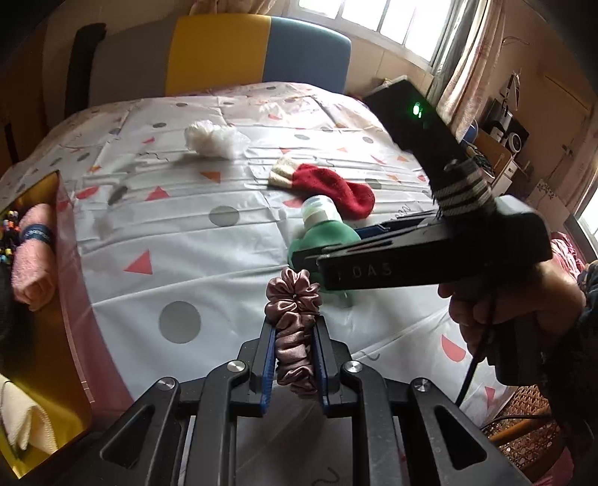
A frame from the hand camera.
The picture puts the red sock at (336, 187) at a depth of 26 centimeters.
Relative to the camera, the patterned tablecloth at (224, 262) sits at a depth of 18 centimeters.
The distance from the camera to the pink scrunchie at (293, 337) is 10 centimeters.
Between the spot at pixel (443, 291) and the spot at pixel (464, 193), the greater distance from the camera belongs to the spot at pixel (443, 291).
